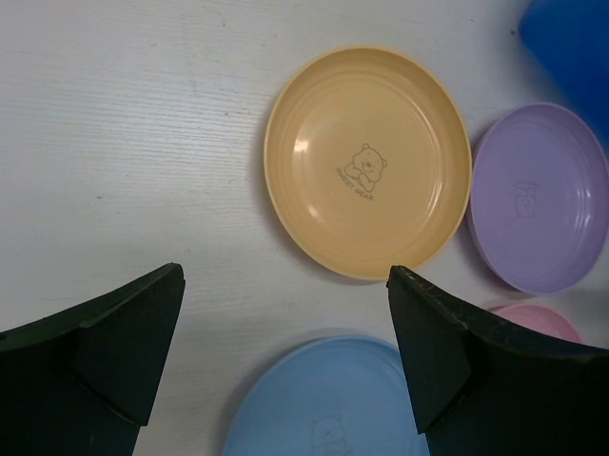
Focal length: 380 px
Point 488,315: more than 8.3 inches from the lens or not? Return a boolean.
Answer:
False
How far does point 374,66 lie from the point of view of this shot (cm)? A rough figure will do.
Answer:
33 centimeters.
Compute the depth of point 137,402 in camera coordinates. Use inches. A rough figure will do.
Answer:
4 inches.
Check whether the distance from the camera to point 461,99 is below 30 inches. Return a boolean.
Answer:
True
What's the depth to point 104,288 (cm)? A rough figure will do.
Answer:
27 centimeters.
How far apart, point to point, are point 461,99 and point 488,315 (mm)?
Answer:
345 millimeters.
